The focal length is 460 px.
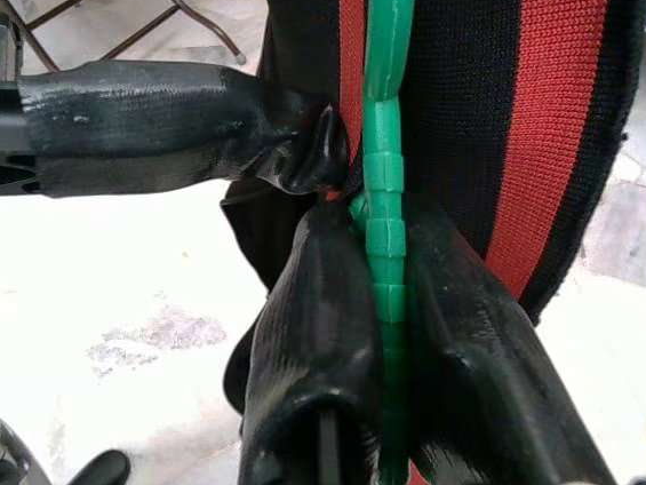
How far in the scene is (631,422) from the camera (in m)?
0.819

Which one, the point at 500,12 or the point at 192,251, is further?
the point at 192,251

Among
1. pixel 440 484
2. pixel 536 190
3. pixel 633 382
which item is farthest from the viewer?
pixel 633 382

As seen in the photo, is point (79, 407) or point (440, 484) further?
point (79, 407)

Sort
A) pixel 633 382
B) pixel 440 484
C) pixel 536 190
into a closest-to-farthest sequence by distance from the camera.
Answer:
pixel 440 484, pixel 536 190, pixel 633 382

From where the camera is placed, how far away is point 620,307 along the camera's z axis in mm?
925

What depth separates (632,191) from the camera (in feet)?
3.516

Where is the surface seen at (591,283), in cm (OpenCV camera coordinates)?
(54.6, 8.3, 94.8)

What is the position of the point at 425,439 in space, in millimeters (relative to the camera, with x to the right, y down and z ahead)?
(14, 26, 62)

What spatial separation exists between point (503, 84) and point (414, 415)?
2.23 inches

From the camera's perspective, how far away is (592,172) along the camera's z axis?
7.8 cm

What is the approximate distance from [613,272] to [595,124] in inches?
41.23

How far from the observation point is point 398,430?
64mm

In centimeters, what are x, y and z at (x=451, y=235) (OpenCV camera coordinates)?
(1.8, -0.1, 6.6)

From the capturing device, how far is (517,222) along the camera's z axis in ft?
0.304

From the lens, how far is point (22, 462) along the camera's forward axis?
426mm

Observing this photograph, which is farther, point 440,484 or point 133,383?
point 133,383

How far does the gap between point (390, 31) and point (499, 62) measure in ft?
0.080

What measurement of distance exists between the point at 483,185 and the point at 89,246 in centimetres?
97.9

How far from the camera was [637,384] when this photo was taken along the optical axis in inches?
33.50

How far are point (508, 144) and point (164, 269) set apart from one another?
35.41 inches

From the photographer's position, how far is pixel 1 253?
35.81 inches
